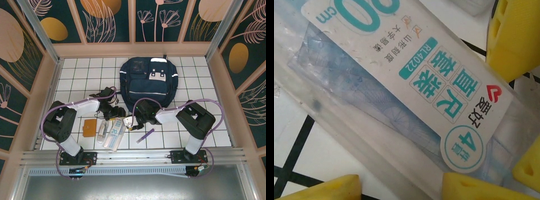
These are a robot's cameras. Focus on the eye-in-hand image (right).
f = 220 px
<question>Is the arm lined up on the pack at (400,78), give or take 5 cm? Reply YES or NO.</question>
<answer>YES</answer>
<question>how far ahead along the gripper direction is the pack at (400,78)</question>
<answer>The pack at (400,78) is 0.03 m ahead.</answer>
